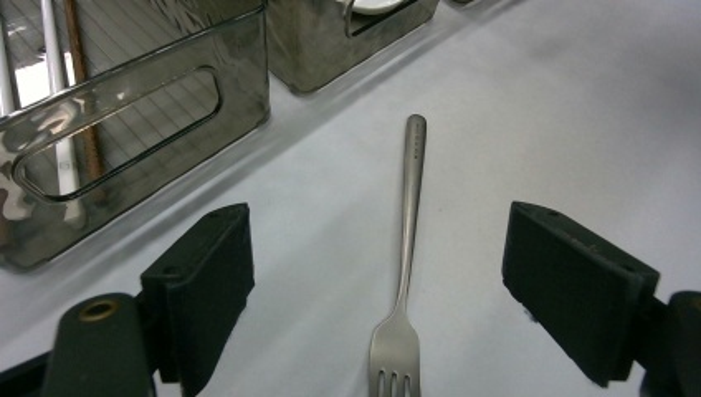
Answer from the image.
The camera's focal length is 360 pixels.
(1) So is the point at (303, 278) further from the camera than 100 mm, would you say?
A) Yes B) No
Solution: A
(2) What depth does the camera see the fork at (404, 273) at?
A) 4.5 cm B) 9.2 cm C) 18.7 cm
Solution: C
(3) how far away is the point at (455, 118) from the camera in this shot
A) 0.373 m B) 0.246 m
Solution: B
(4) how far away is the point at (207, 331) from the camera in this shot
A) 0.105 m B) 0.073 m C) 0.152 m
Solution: B
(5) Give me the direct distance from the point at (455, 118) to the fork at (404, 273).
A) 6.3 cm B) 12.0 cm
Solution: B
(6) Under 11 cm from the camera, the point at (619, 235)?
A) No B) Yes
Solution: A
